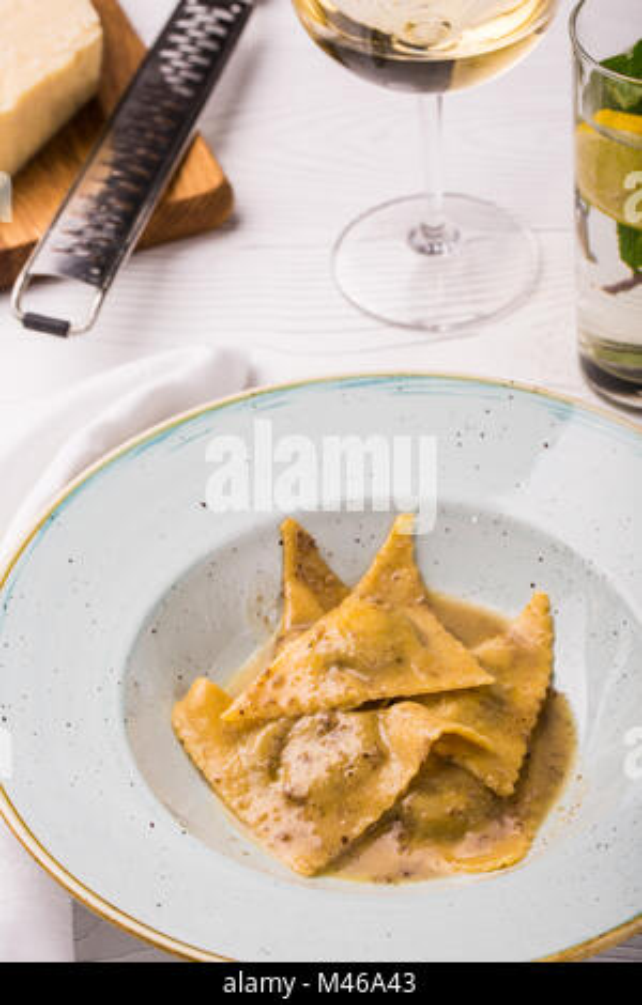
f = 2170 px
the wine glass stem z-depth = 85 centimetres
farther from viewpoint the triangular ravioli pasta @ (364, 648) vs the wine glass base = The wine glass base
distance from camera to the point at (178, 783) = 66 centimetres
viewer distance to the point at (544, 486) = 71 centimetres
the point at (264, 167) depth value = 92 centimetres
depth to the point at (88, 616) = 68 centimetres
dist the wine glass stem @ (433, 167) to the triangular ravioli pasta @ (364, 648) = 25 centimetres
